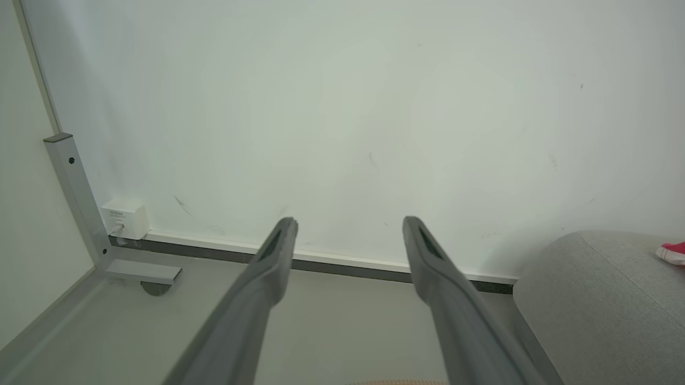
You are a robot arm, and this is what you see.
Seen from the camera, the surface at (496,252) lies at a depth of 72 cm.
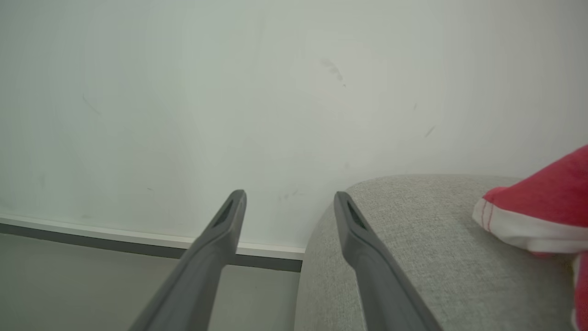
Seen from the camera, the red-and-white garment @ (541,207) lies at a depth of 11 cm.
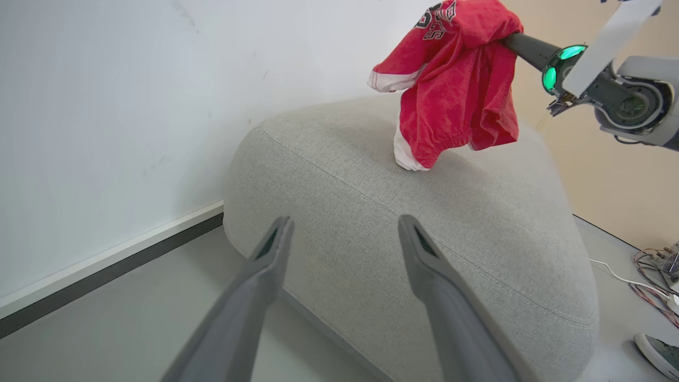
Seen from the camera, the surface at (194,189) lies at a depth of 51 cm.
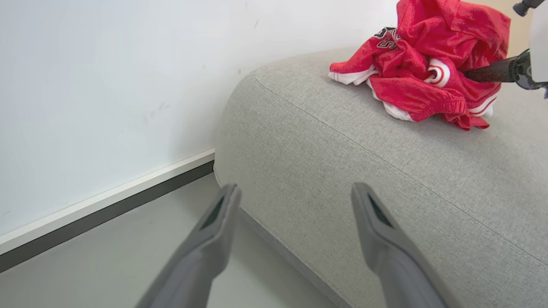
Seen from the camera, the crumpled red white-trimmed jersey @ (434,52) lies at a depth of 32 cm.
